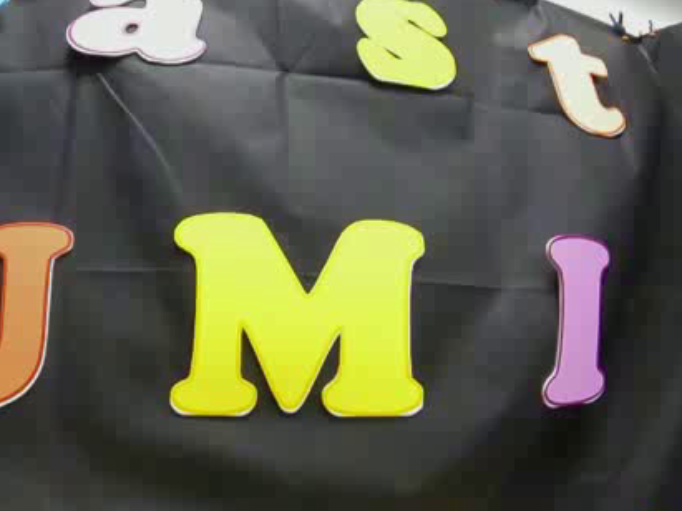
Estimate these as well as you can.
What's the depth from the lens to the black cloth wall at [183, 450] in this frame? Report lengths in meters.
0.594 m.

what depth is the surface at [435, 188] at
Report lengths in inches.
32.3 in.

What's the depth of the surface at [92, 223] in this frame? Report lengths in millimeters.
656 mm.

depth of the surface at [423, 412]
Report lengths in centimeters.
70.6 cm.

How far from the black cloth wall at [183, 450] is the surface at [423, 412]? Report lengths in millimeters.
334 mm.

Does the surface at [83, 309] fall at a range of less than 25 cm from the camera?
No.

